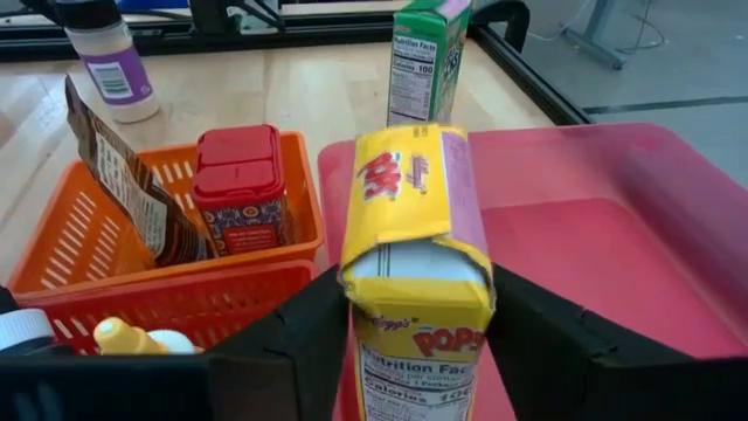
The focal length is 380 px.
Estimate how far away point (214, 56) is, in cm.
49.5
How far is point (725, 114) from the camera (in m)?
2.01
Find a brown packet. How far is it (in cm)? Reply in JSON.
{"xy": [172, 239], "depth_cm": 22.0}
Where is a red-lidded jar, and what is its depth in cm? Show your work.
Location: (237, 180)
Edges: (192, 196), (284, 183)
Apparent size = sqrt((284 - 192)^2 + (196 - 183)^2) = 93 px
True size ≈ 4.6 cm
Depth = focal length * true size / apparent size = 380 * 4.6 / 93 = 18.8 cm
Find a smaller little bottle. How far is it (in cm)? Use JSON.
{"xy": [120, 338], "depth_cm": 9.6}
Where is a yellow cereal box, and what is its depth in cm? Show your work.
Location: (416, 264)
Edges: (344, 283), (489, 266)
Apparent size = sqrt((489 - 344)^2 + (283 - 266)^2) = 146 px
True size ≈ 3.2 cm
Depth = focal length * true size / apparent size = 380 * 3.2 / 146 = 8.3 cm
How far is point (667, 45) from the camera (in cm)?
268.6
